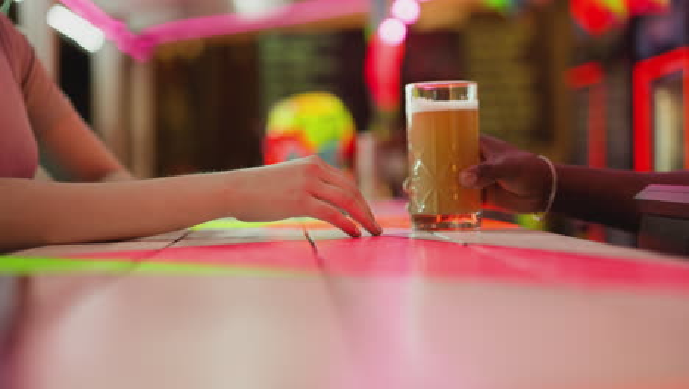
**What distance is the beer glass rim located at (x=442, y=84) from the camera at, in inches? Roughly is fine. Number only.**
40

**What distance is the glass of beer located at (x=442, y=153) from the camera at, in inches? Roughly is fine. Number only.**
40

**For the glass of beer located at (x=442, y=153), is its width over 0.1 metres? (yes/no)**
No.

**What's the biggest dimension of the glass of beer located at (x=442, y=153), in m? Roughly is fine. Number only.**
0.15

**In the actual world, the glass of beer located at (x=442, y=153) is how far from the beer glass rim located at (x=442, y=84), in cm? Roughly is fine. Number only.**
7

